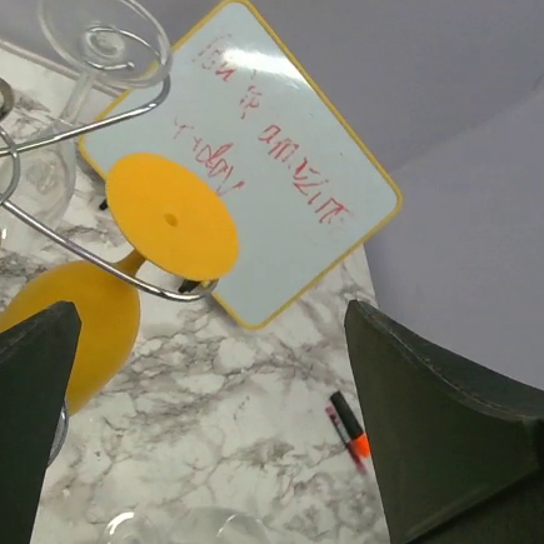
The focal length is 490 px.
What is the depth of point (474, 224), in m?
0.891
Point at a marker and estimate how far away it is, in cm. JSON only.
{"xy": [353, 428], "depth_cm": 75.8}
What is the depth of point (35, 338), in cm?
11.7
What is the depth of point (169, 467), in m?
0.550
